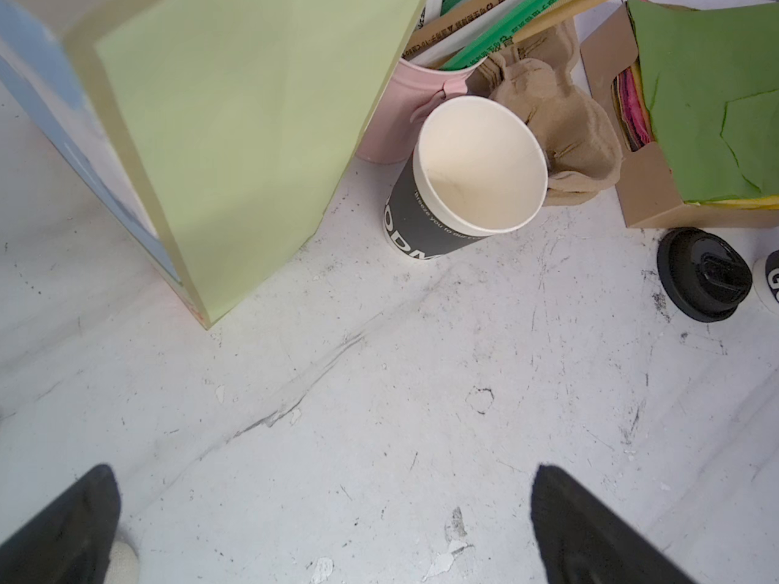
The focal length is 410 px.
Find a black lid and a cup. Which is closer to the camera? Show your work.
Black lid: pixel (706, 278), depth ≈ 39.1 cm
Cup: pixel (473, 180), depth ≈ 32.5 cm
Depths: 32.5 < 39.1
Closer: cup
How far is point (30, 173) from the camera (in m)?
0.308
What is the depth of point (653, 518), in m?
0.336
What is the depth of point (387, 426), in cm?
31.2
